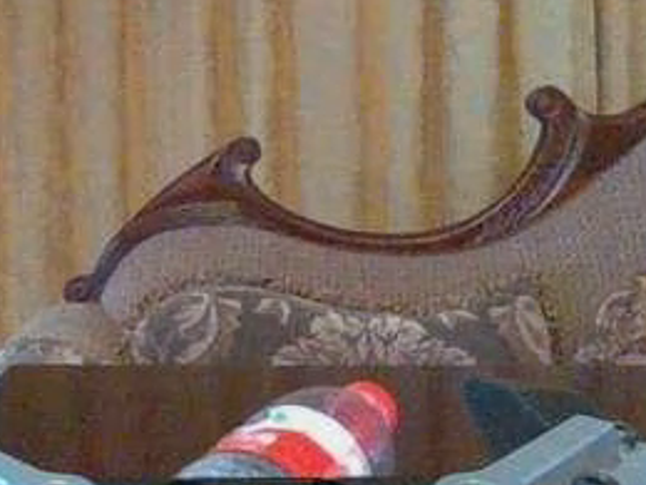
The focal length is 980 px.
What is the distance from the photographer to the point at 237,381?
2.081ft

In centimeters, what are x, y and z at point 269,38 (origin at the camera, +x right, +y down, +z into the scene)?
(-12.8, -48.4, 229.7)

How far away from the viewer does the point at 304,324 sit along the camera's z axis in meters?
1.61

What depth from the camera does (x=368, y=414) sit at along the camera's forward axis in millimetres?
447

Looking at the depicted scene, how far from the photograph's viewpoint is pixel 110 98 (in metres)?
2.34

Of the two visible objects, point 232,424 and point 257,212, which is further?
point 257,212

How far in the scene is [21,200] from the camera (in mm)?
2382

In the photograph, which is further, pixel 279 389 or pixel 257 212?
pixel 257 212

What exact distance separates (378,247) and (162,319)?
1.498 feet

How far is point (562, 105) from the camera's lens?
6.005ft

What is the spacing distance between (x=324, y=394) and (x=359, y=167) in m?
1.95

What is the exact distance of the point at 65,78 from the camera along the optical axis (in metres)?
2.33

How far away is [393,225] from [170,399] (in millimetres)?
1809

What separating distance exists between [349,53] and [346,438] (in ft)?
6.53

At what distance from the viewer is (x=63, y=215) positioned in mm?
2391

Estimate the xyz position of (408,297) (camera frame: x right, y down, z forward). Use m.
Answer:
(0.142, 0.091, 1.730)

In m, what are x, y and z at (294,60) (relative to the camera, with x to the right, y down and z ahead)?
(-0.070, -0.432, 2.316)

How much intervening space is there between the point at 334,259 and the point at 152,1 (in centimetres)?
88.3

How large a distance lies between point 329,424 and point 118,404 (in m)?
0.24

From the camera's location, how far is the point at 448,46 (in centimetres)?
230.2
